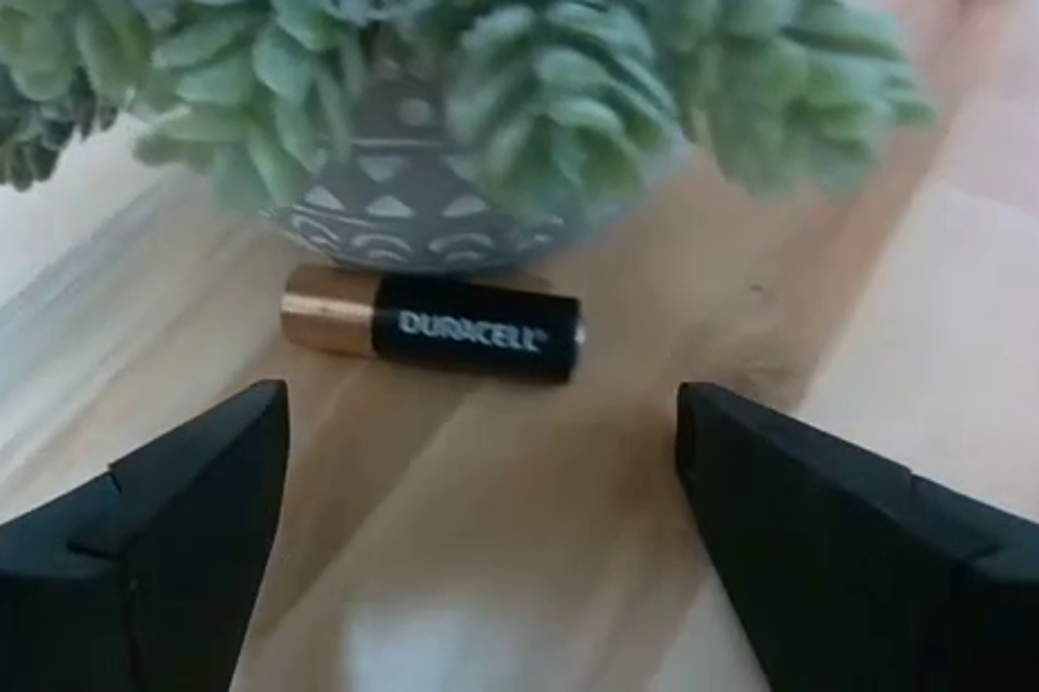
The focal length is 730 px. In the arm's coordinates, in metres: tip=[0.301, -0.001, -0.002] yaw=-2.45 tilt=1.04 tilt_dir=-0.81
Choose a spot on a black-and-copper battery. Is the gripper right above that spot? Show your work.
Black-and-copper battery: pixel (432, 322)
Spot straight below the gripper: (484, 430)
Offset right in the image ≈ -0.007 m
Offset up in the image ≈ 0.014 m
Image right, in the arm's axes = (cos(yaw), sin(yaw)) = (cos(-2.45), sin(-2.45)) = (-0.770, -0.638)
Image up, in the arm's axes = (-sin(yaw), cos(yaw)) = (0.638, -0.770)
Move = offset right × image right + offset up × image up = -0.007 × (-0.770, -0.638) + 0.014 × (0.638, -0.770) = (0.014, -0.006) m
Goal = tip + move = (0.301, -0.001) + (0.014, -0.006) = (0.315, -0.007) m
Length of the move = √(0.014² + (-0.006)²) = 0.015 m
Lined up (within 0.02 m)? 0.015 < 0.02, so yes
